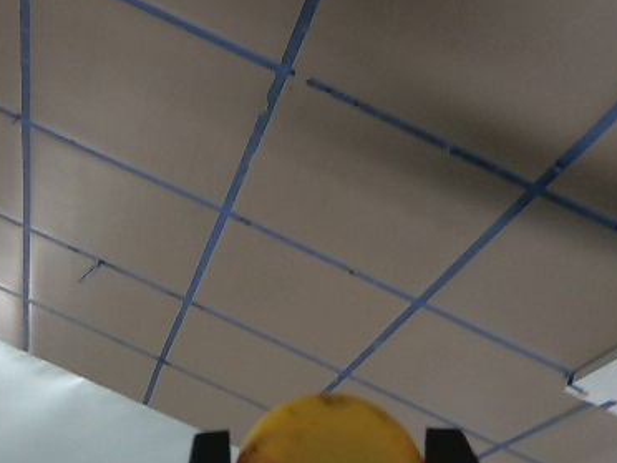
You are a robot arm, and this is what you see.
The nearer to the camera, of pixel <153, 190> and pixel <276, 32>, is pixel <276, 32>.
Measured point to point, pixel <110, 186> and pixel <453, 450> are 30.7 in apart.
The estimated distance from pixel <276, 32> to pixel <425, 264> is 12.4 in.
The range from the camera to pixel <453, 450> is 5.9 in.
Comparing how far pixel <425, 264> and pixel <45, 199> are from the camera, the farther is pixel <45, 199>.
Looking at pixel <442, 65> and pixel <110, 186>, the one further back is pixel <110, 186>.
